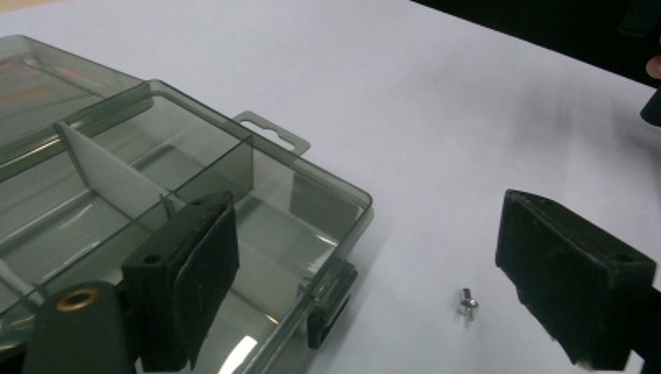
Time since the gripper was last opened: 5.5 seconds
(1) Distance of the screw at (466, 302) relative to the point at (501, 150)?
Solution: 136 millimetres
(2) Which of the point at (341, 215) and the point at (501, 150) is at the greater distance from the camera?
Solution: the point at (501, 150)
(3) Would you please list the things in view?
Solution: Plastic compartment box, small metal screw, black gripper fingers, white surface
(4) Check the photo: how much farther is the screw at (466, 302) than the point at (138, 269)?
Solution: 101 millimetres
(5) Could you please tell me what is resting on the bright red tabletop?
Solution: The tabletop is white, not red.
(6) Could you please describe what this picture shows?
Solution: Two black gripper fingers are held above a white surface, with a clear plastic compartment box on the left and a small shiny metal piece that looks like a screw on the right.
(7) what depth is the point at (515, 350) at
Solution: 156 millimetres
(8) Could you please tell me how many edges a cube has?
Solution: A cube has 12 edges.
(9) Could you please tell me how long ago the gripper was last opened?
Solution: The gripper was last opened 5.5 seconds ago.
